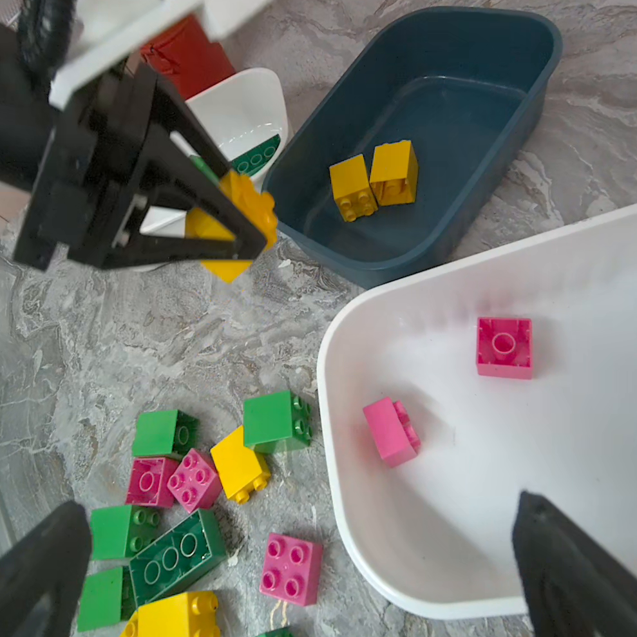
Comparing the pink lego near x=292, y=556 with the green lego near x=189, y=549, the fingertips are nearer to the pink lego.
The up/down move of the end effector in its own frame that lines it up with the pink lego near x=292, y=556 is 17.9 cm down.
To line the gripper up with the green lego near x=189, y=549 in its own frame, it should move 7.2 cm to the left and 20.6 cm down.
